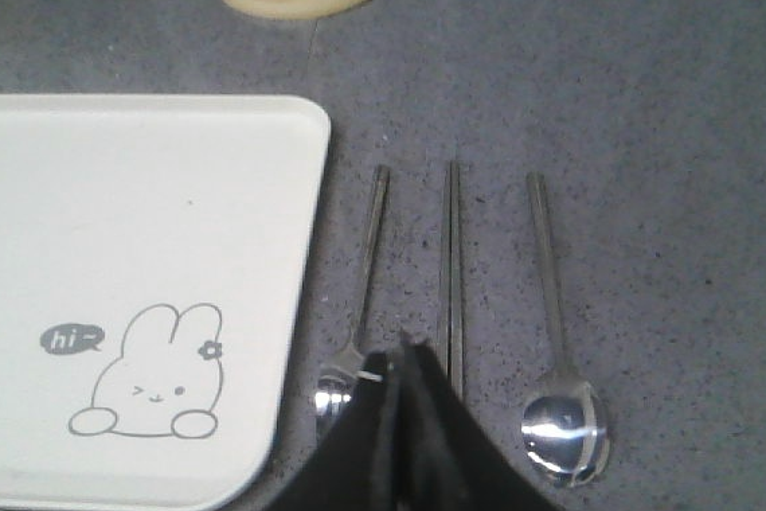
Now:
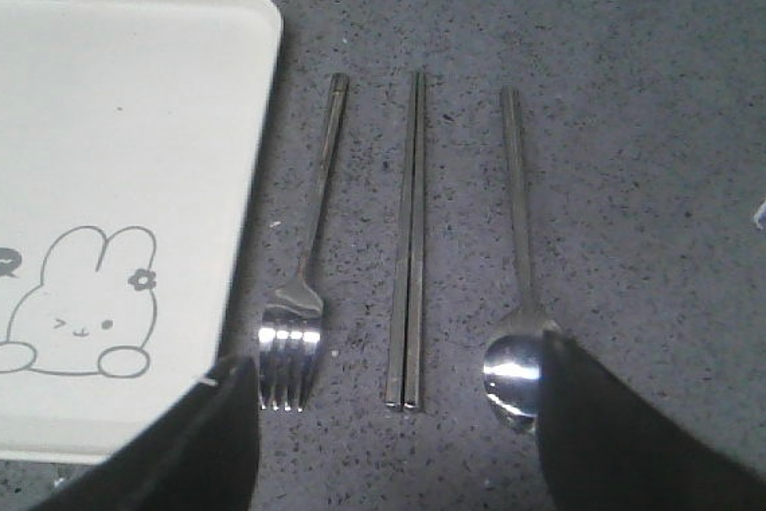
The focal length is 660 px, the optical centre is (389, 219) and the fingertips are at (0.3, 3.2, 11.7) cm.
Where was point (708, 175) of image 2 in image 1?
[726, 245]
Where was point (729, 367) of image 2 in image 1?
[757, 423]
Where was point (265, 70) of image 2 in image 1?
[316, 165]
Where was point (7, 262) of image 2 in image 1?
[92, 338]
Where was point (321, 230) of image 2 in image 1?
[368, 303]
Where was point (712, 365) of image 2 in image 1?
[741, 421]
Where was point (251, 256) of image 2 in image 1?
[307, 327]
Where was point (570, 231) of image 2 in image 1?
[598, 300]
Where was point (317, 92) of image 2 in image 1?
[362, 182]
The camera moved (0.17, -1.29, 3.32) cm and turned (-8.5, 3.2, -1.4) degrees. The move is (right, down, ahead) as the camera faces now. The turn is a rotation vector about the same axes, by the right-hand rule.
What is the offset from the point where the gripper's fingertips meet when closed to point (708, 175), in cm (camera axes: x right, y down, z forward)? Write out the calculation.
In image 1: (726, 245)
Lens distortion: small
With the camera's turn undone = (726, 245) rotated by (8.5, -3.2, 1.4) degrees = (682, 155)
Parallax in x = 682 − 708 = -26 px
Pixels from centre = 682 − 389 = 293 px
Depth = (focal length × move right − pixels from centre × move ahead) ÷ parallax = (660 × 0.17 − 293 × 3.32) ÷ (-26) = (112.2 − 972.76) ÷ (-26) = -860.56 ÷ (-26) = 33.1 cm
Right of the camera = (x − centre x) × depth ÷ focal length = (708 − 389) × 33.1 ÷ 660 = 16.0 cm
Down from the camera = (y − centre y) × depth ÷ focal length = (175 − 219) × 33.1 ÷ 660 = -2.2 cm
From the fingertips = (right, down, depth) − fingertips = (16.0, -2.2, 33.1) − (0.3, 3.2, 11.7) = (15.7, -5.4, 21.4) cm
Between the fingers? no
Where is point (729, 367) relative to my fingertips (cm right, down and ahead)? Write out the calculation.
In image 1: (757, 423)
Lens distortion: small
With the camera's turn undone = (757, 423) rotated by (8.5, -3.2, 1.4) degrees = (695, 323)
Parallax in y = 323 − 367 = -44 px
Pixels from centre = 323 − 219 = 104 px
Depth = (focal length × move down − pixels from centre × move ahead) ÷ parallax = (660 × (-1.29) − 104 × 3.32) ÷ (-44) = (-851.4 − 345.28) ÷ (-44) = -1196.68 ÷ (-44) = 27.2 cm
Right of the camera ≈ 13.8 cm
Down from the camera ≈ 6.0 cm
From the fingertips = (right, down, depth) − fingertips = (13.8, 6.0, 27.2) − (0.3, 3.2, 11.7) = (13.5, 2.8, 15.5) cm
Between the fingers? no
